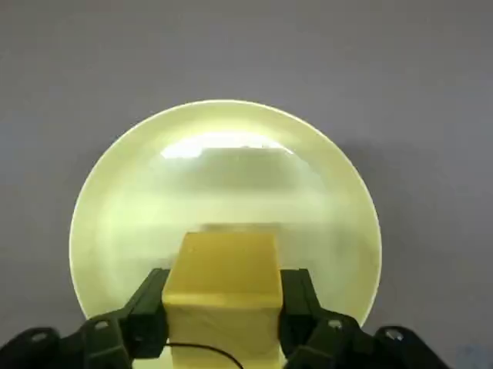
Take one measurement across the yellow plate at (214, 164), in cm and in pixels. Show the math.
Physical span ≈ 17.9 cm
Opposite edges: (75, 206), (375, 214)
Span in the image = sqrt((375 - 75)^2 + (214 - 206)^2) = 300 px
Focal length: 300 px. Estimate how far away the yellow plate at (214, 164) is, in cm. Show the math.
Depth = focal length * physical span / span in the image = 300 * 17.9 / 300 = 17.9 cm
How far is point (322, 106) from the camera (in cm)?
18.4
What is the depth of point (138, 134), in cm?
17.4
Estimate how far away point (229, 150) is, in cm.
18.5
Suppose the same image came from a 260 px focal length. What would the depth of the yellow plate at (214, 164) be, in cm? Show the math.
Depth = focal length * physical span / span in the image = 260 * 17.9 / 300 = 15.5 cm
